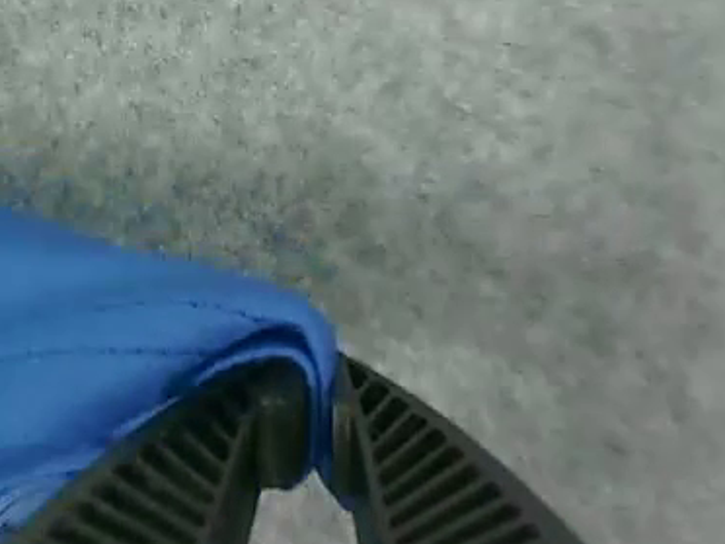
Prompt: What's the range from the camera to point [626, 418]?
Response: 27.4cm

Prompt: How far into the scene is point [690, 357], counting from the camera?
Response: 28.0cm

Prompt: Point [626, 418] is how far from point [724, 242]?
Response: 6.6cm

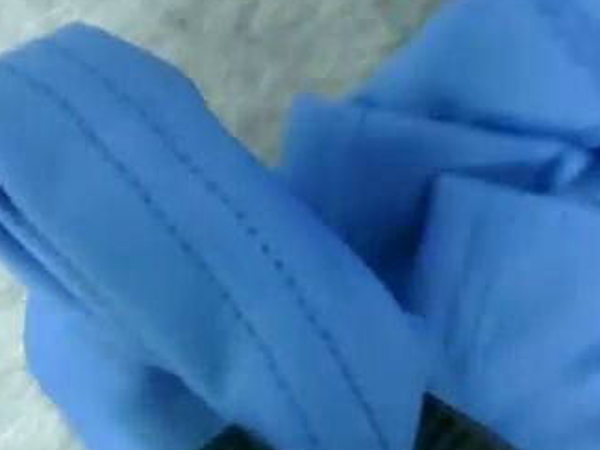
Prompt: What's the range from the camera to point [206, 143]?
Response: 11.3cm

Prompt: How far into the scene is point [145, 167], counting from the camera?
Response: 10.8cm

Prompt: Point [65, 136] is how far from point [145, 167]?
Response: 1.0cm

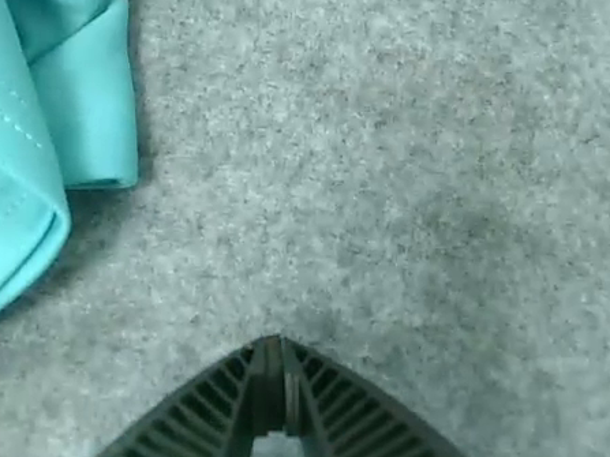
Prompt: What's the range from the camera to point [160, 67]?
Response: 17.2cm

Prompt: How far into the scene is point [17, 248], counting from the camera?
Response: 13.4cm

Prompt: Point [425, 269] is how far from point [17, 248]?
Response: 9.9cm

